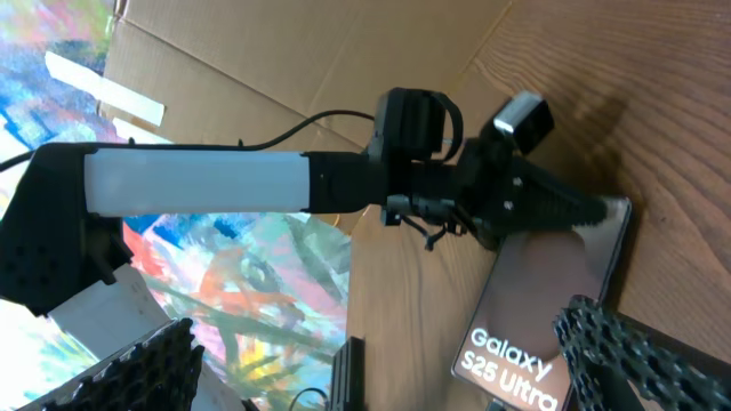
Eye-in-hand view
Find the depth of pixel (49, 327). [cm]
113.1 cm
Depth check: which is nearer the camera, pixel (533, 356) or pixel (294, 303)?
Pixel (533, 356)
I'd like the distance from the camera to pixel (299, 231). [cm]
92.9 cm
